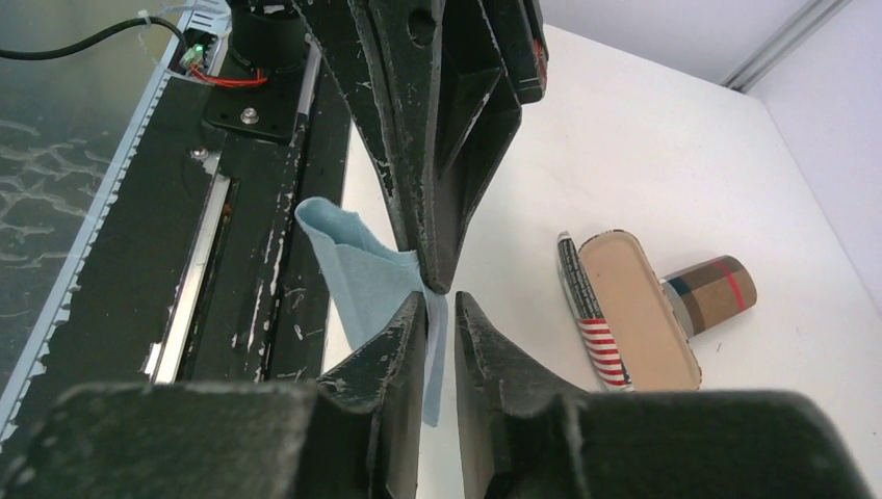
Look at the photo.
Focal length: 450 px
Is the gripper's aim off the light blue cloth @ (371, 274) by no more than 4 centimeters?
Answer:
yes
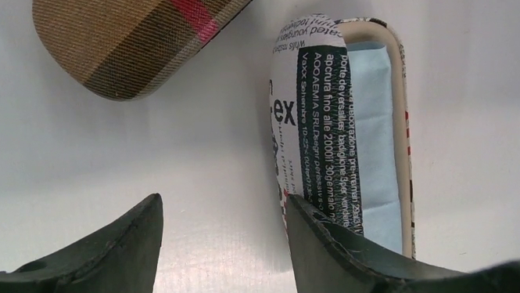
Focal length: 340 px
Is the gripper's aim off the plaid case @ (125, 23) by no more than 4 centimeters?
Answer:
no
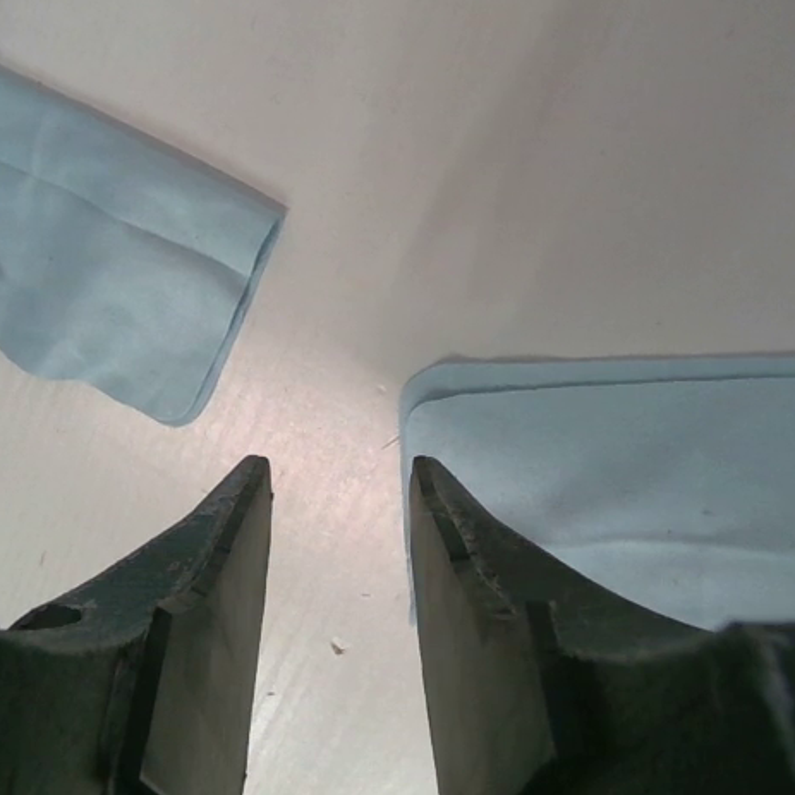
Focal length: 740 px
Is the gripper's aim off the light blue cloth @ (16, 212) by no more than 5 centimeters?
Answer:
no
